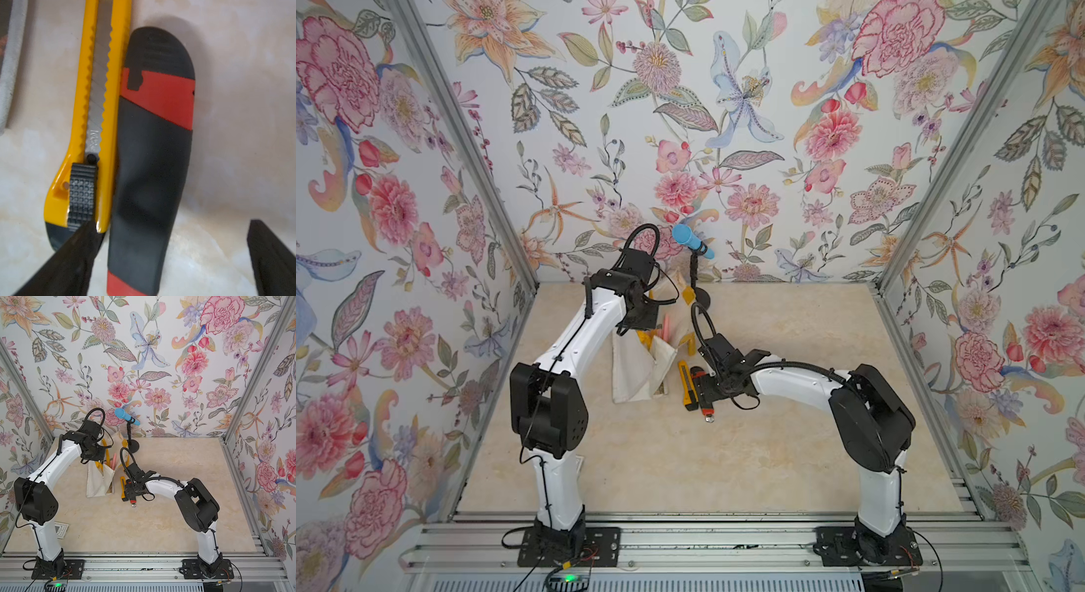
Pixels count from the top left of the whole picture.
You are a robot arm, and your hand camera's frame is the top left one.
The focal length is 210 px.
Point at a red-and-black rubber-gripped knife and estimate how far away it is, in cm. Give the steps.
Pixel: (151, 147)
Edge pixels: (117, 168), (187, 173)
Size in the image = sqrt((187 - 117)^2 + (173 - 168)^2) = 70 px
Actual size: about 3.6 cm
Depth = focal length * actual size / size in the image = 210 * 3.6 / 70 = 10.8 cm
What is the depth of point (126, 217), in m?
0.110
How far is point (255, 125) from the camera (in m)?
0.116
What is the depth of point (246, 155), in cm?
11.6
